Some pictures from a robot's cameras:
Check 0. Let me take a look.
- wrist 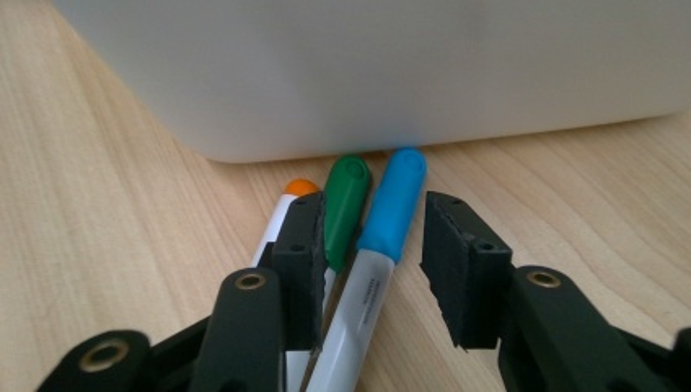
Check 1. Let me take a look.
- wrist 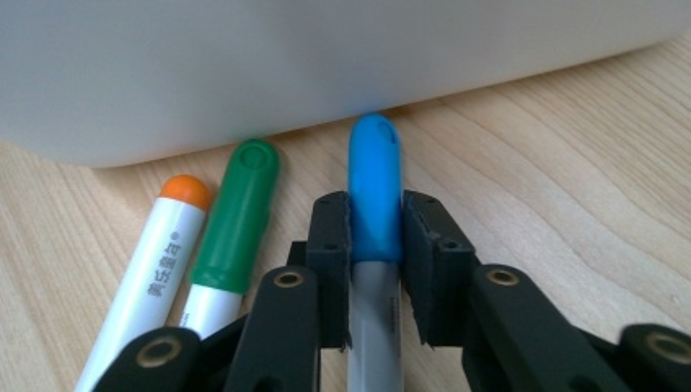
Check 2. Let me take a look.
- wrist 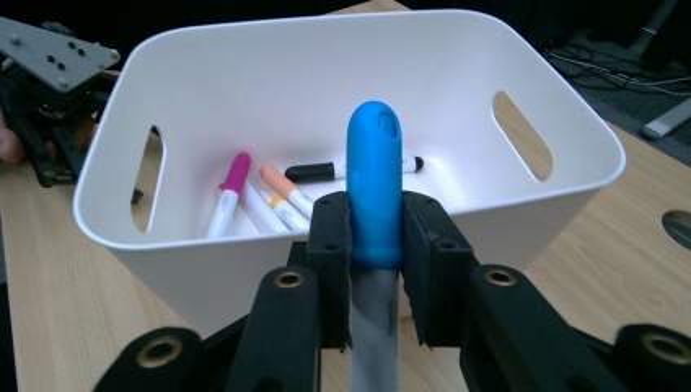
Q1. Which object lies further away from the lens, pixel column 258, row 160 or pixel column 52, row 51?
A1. pixel column 258, row 160

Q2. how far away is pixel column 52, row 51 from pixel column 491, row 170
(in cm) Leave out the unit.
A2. 34

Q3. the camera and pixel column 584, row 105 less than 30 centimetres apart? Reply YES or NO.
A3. YES

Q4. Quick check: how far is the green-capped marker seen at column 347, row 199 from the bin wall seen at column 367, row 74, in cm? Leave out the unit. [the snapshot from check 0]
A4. 5

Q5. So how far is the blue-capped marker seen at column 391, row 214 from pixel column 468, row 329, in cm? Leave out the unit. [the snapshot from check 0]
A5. 6

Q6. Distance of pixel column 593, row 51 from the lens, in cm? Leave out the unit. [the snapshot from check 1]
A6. 11

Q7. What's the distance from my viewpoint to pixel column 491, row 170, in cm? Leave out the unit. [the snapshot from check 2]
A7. 29

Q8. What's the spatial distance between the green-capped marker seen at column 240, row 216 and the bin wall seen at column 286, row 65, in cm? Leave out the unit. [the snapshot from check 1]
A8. 4

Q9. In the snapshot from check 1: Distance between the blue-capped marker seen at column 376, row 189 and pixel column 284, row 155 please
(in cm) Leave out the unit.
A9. 5

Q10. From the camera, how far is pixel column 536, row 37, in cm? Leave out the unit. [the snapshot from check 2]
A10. 156

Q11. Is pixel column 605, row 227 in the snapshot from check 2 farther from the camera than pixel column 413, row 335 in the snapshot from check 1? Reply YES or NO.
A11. YES

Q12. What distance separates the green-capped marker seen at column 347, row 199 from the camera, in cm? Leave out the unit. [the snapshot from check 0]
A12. 14

